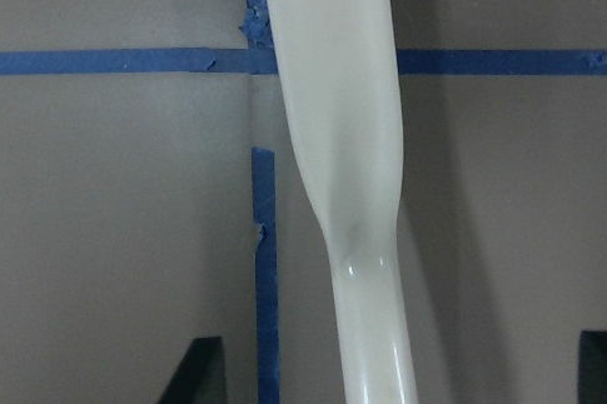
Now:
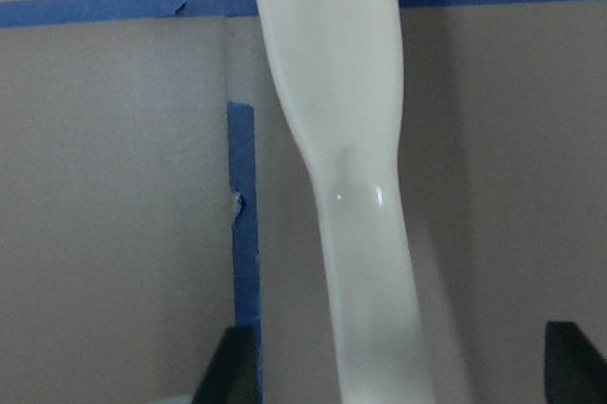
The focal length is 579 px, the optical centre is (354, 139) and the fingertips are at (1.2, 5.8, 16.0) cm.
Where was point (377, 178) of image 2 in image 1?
[380, 249]
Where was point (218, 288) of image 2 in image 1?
[242, 301]
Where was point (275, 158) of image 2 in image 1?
[293, 196]
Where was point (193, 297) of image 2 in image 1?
[220, 307]
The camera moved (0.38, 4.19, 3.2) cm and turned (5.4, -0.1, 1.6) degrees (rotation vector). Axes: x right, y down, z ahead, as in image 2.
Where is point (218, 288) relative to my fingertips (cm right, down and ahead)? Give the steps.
In image 1: (242, 301)
Lens distortion: small
Without the rotation = (242, 301) rotated by (-5.4, 0.1, -1.6) degrees = (245, 365)
Parallax in y = 365 - 288 = 77 px
Pixels from centre = 365 - 139 = 226 px
Depth = (focal length * move down - pixels from centre * move ahead) / parallax = (579 * 4.19 - 226 * 3.2) / 77 = (2426.01 - 723.2) / 77 = 1702.81 / 77 = 22.1 cm
Right of the camera = (x - centre x) * depth / focal length = (218 - 354) * 22.1 / 579 = -5.2 cm
Down from the camera = (y - centre y) * depth / focal length = (288 - 139) * 22.1 / 579 = 5.7 cm
Offset = (right, down, depth) - fingertips = (-5.2, 5.7, 22.1) - (1.2, 5.8, 16.0) = (-6.4, -0.1, 6.1) cm
If I closed now, would that point be between the fingertips? no
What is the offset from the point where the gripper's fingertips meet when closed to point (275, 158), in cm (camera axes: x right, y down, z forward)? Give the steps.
In image 1: (293, 196)
Lens distortion: small
Without the rotation = (293, 196) rotated by (-5.4, 0.1, -1.6) degrees = (296, 253)
Parallax in y = 253 - 158 = 95 px
Pixels from centre = 253 - 139 = 114 px
Depth = (focal length * move down - pixels from centre * move ahead) / parallax = (579 * 4.19 - 114 * 3.2) / 95 = (2426.01 - 364.8) / 95 = 2061.21 / 95 = 21.7 cm
Right of the camera = (x - centre x) * depth / focal length = (275 - 354) * 21.7 / 579 = -3.0 cm
Down from the camera = (y - centre y) * depth / focal length = (158 - 139) * 21.7 / 579 = 0.7 cm
Offset = (right, down, depth) - fingertips = (-3.0, 0.7, 21.7) - (1.2, 5.8, 16.0) = (-4.2, -5.1, 5.7) cm
If I closed now, would that point be between the fingertips? no
